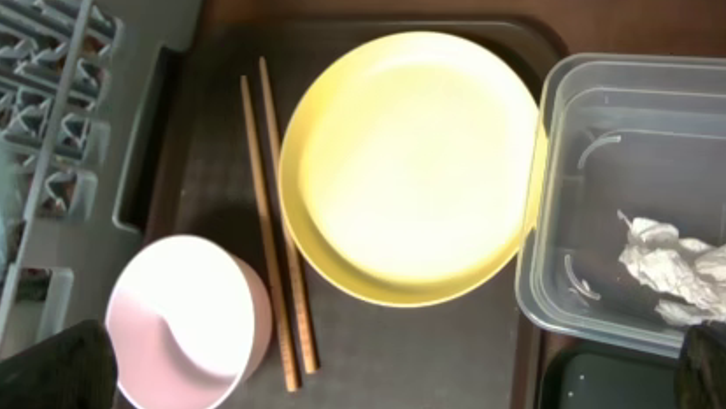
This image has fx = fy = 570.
[request] tool tip to the round yellow plate at (x=405, y=155), distance please
No need to be exact. Answer in a sentence.
[reply] The gap from the gripper tips to the round yellow plate at (x=405, y=155) is around 309 millimetres.
